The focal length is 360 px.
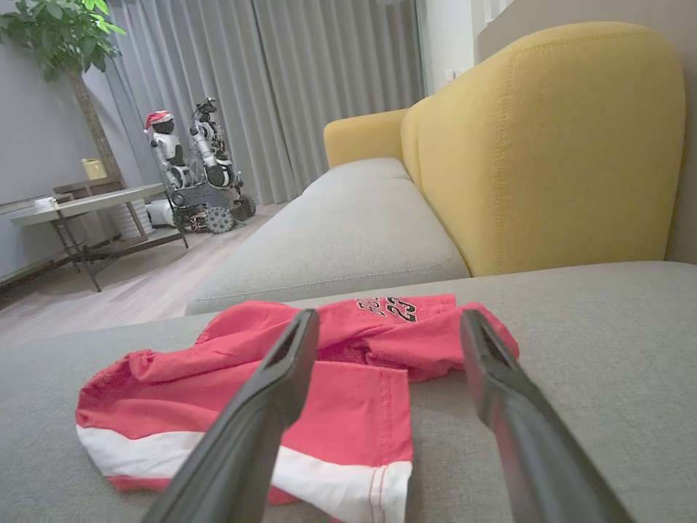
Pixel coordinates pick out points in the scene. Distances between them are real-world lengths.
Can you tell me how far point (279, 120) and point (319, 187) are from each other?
87.14 inches

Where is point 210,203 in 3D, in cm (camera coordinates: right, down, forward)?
(-110.3, -46.3, 306.1)

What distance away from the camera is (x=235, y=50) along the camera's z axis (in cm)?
347.9

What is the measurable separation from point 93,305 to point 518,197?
2.009 meters

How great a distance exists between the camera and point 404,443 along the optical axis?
0.640 ft

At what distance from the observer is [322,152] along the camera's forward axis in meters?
3.668

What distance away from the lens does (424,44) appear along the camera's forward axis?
3.031 m

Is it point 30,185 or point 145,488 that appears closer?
point 145,488

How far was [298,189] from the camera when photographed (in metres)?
3.805

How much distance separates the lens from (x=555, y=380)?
251 mm

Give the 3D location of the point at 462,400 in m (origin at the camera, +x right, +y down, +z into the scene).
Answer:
(0.084, 0.103, 0.252)

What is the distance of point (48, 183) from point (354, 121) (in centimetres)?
229.3

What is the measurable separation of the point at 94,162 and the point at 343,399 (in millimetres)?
3356

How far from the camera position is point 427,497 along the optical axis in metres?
0.191

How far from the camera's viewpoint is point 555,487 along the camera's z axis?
53 millimetres

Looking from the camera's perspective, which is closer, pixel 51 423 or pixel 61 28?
pixel 51 423

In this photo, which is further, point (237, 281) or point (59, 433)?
point (237, 281)

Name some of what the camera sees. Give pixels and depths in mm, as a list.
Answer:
- garment (355, 406): 223 mm
- table (87, 207): 1984 mm
